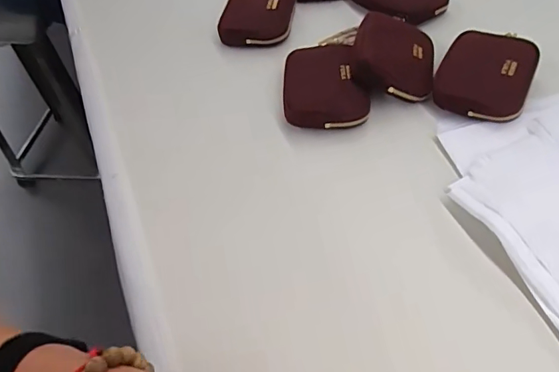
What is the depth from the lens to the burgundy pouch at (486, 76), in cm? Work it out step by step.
Edges: (438, 65), (530, 89)
Physical size parallel to the image plane ~ 9.1 cm
Size in pixels = sqrt((530 - 438)**2 + (89 - 65)**2) = 95 px
Focal length ~ 480 px
Distance from the camera = focal length * physical size / size in pixels = 480 * 9.1 / 95 = 46.0 cm
